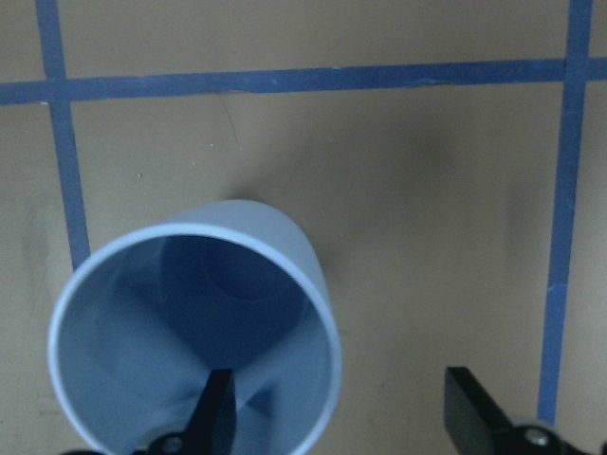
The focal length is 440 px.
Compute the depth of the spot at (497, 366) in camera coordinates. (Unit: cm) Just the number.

22.8

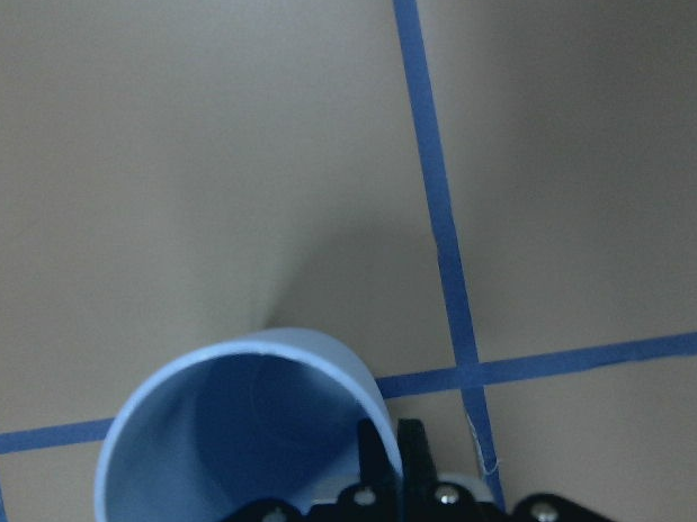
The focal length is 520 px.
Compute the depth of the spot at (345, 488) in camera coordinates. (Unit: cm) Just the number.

11.7

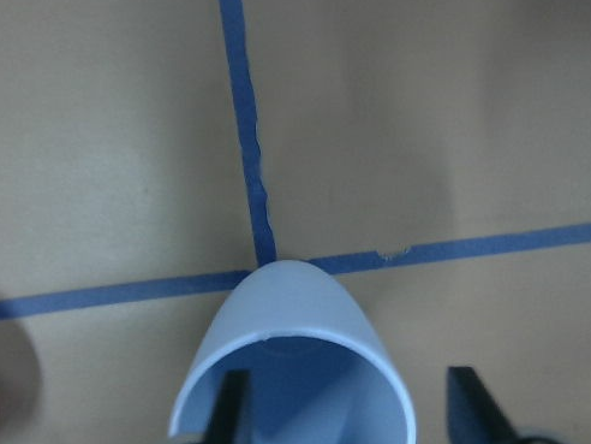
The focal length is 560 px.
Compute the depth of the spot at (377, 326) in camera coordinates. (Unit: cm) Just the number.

28.1

